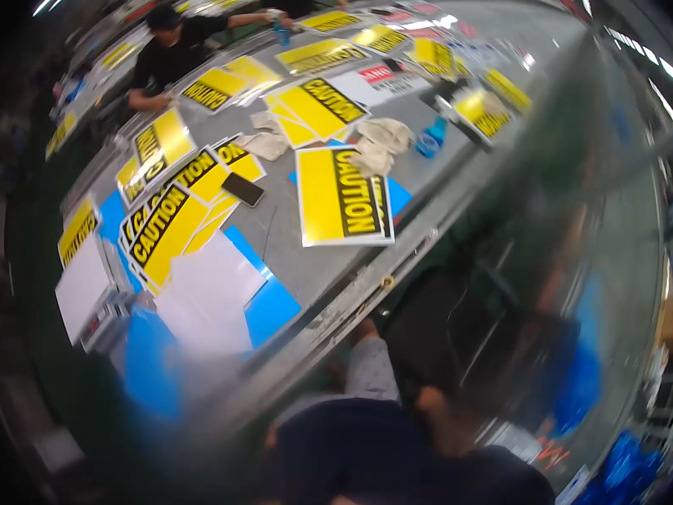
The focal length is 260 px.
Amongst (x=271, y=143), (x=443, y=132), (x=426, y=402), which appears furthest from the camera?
(x=271, y=143)

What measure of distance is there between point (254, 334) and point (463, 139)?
42.44 inches

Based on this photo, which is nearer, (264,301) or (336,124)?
(264,301)

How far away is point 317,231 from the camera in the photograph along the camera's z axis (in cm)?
78.4

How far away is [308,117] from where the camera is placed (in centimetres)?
88.3

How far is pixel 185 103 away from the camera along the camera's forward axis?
87.2 cm

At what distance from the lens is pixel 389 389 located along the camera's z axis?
0.594 meters

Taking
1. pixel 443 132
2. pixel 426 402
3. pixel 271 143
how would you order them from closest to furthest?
1. pixel 426 402
2. pixel 443 132
3. pixel 271 143

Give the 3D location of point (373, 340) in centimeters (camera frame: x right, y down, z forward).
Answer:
(11.8, 28.4, 79.3)

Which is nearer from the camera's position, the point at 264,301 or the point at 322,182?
the point at 264,301

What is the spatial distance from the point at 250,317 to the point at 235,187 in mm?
431

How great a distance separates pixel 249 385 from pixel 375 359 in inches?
14.61

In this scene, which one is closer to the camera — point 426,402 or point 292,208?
point 426,402

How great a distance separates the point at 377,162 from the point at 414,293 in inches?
22.86

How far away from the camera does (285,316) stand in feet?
2.368

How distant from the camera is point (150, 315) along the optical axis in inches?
27.43

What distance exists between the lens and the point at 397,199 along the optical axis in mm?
831

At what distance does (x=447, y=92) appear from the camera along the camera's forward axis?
99.8cm

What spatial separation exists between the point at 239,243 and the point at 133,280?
459 millimetres

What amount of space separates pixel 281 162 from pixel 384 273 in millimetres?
514

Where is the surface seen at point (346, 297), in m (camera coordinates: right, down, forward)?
(0.030, 0.134, 0.766)

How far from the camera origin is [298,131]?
34.16 inches

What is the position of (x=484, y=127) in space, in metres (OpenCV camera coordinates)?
(0.665, -0.569, 0.933)
